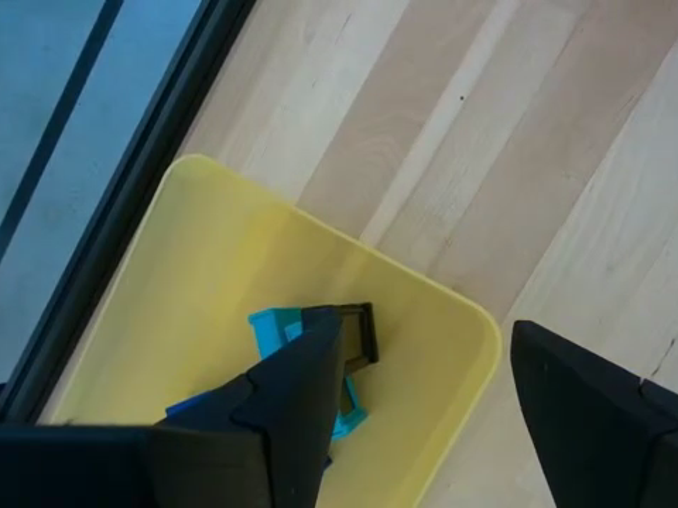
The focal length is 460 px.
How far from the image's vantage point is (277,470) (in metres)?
0.063

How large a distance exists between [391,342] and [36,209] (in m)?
1.707

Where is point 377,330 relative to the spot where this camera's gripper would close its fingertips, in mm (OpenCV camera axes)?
(2, 24, 155)

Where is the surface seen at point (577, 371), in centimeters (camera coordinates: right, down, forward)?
(4.0, 2.0, 7.3)

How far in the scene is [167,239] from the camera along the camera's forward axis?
0.264 metres

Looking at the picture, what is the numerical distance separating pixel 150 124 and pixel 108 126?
54.44 inches

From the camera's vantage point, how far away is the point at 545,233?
23.2 centimetres

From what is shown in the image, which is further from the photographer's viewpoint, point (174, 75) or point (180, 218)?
point (174, 75)

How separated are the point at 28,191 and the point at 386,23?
1.716 meters

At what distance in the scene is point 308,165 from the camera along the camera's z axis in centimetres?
28.7

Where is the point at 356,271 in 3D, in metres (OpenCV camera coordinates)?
(0.011, 0.010, 0.271)

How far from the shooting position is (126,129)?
147.7 cm

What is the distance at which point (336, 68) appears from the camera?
28.5 cm

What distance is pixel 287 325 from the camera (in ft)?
0.820

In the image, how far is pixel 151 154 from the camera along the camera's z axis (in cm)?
31.4

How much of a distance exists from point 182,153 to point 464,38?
0.197 m

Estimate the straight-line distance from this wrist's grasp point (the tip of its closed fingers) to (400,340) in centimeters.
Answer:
15.4

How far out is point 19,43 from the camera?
168.9 centimetres

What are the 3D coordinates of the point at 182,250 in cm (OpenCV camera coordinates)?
(-9.2, -0.2, 28.2)

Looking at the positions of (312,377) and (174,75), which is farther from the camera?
(174,75)

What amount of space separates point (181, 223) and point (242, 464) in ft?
0.764

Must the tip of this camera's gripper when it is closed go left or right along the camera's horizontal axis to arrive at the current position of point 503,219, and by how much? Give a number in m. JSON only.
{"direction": "right", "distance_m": 0.069}

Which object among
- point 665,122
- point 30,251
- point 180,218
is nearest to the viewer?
point 665,122

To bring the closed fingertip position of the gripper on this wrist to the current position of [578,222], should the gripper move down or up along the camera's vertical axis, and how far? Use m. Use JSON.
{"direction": "up", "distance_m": 0.037}

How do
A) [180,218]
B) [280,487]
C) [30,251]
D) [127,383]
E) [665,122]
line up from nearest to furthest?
[280,487], [665,122], [180,218], [127,383], [30,251]

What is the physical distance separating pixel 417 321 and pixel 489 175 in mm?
90
